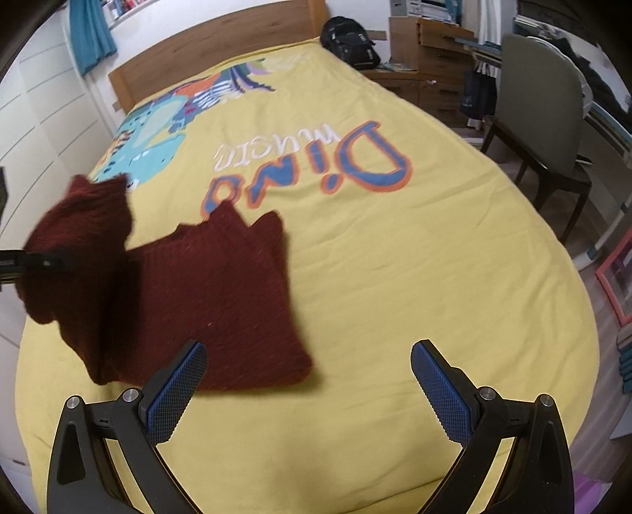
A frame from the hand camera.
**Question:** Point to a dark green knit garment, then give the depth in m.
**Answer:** Not in view

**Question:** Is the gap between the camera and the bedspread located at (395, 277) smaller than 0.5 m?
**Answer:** Yes

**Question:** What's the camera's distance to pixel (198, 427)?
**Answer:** 0.197 m

